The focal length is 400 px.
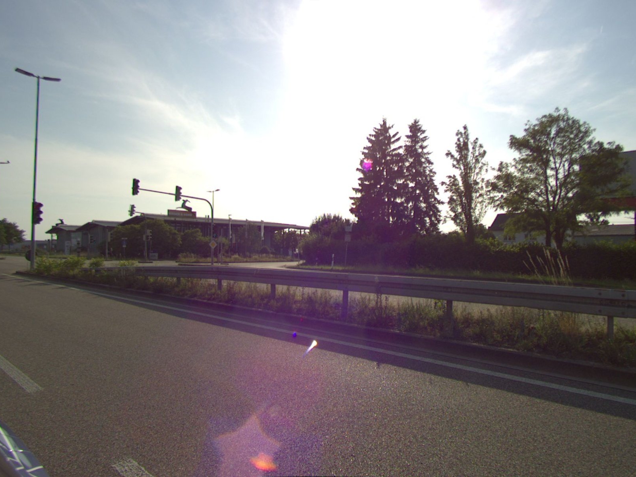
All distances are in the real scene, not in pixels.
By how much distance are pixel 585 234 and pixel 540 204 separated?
375 cm

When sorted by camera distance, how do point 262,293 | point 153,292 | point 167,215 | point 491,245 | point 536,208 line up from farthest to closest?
1. point 167,215
2. point 491,245
3. point 536,208
4. point 153,292
5. point 262,293

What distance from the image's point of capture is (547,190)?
26552 mm

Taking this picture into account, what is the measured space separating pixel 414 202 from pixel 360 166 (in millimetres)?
7291

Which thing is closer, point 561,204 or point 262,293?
point 262,293

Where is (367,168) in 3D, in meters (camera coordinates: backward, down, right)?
(-44.63, -7.65, 5.56)

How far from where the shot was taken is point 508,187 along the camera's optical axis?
26791 millimetres

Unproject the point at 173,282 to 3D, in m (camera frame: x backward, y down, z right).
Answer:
(-12.00, 1.31, -4.37)

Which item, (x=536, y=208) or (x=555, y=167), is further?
(x=555, y=167)

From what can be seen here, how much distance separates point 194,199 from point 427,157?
86.2 ft

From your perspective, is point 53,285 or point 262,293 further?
point 53,285

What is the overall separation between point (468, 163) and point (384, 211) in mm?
13386

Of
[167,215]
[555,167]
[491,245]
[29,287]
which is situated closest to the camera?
[29,287]

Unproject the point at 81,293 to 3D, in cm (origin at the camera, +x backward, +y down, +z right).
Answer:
(-1226, 167, -732)

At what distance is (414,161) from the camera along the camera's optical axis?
43815 millimetres

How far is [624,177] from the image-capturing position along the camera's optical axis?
2597cm

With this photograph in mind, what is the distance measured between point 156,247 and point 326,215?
29423 mm

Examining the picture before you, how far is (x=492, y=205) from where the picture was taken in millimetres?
28477

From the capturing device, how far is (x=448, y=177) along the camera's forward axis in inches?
1173

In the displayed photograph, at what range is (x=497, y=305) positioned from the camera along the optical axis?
18.8 feet

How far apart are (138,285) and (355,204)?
3458 cm

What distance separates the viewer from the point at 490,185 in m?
27.1

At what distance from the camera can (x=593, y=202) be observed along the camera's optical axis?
930 inches
